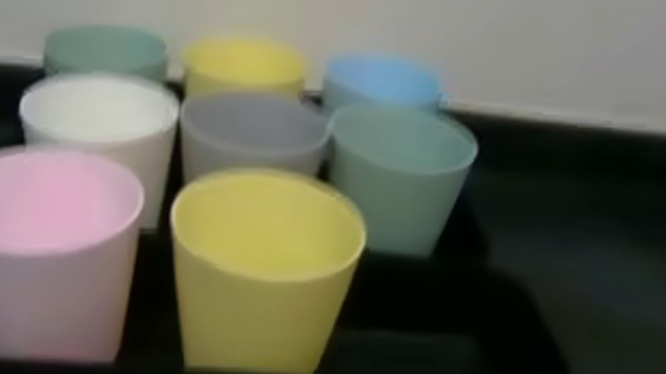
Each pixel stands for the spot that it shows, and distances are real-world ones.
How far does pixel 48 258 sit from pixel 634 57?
49.8 cm

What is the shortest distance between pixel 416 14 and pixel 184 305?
34.4 centimetres

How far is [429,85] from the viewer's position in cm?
46.0

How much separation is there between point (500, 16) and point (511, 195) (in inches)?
5.44

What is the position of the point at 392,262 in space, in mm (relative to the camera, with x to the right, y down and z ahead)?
(28, 37, 344)

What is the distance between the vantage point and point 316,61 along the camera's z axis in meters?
0.549

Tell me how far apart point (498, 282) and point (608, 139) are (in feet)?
0.945

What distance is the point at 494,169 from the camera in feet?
1.888

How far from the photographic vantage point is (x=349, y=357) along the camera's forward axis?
34.2 cm

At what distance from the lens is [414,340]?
36.3 centimetres

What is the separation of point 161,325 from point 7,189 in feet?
0.335

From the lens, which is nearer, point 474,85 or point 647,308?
point 647,308

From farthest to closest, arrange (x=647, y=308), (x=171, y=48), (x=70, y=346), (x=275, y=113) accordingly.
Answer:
(x=171, y=48) → (x=647, y=308) → (x=275, y=113) → (x=70, y=346)

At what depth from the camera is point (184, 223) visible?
27.5cm

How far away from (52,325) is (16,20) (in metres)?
0.338

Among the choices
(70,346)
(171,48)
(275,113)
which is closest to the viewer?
(70,346)

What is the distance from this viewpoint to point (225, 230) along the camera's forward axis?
296mm

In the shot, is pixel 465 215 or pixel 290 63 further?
pixel 290 63

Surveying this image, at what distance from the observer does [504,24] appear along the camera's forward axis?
0.553m

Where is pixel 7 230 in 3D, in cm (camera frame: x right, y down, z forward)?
(-13.6, 1.8, 28.3)

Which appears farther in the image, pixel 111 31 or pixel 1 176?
pixel 111 31

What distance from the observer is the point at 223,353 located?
27.0 cm

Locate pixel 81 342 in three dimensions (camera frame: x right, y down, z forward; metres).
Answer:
(-0.100, 0.061, 0.268)
